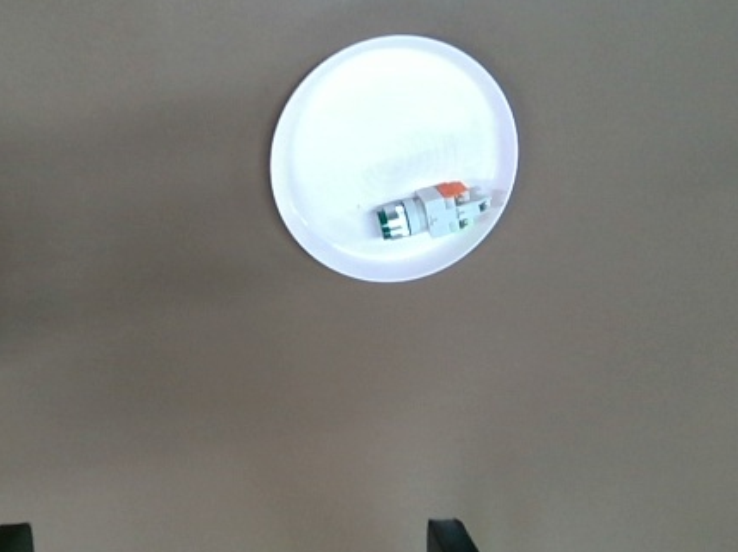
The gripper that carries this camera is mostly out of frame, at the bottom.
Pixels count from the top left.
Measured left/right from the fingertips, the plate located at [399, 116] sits 0.107 meters to the right.
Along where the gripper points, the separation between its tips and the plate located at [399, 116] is 0.352 meters.
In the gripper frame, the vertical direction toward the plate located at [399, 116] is up.
